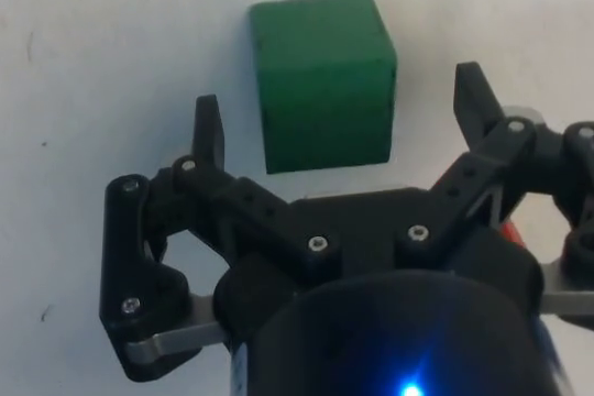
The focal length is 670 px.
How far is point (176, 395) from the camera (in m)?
0.45
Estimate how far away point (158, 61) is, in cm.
28.2
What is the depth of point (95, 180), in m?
0.32
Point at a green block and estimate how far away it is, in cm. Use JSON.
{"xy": [325, 79], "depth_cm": 23.2}
